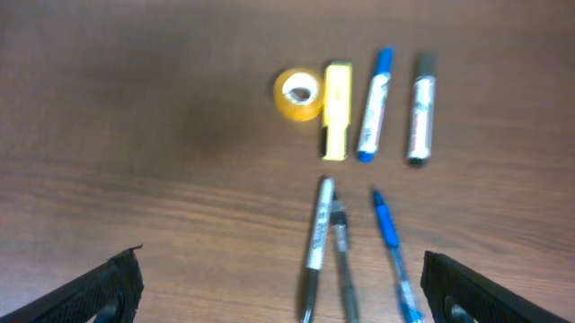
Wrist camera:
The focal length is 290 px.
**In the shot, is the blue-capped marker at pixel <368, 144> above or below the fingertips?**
above

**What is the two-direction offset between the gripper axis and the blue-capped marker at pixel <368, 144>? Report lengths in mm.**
right 83 mm; down 36 mm

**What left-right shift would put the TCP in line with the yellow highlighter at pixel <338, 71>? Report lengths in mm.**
right 58 mm

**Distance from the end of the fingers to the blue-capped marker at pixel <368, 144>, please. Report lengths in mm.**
around 223 mm

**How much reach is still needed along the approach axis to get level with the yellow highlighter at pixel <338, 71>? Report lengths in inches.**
around 10.5 in

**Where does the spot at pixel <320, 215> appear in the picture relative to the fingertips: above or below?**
above

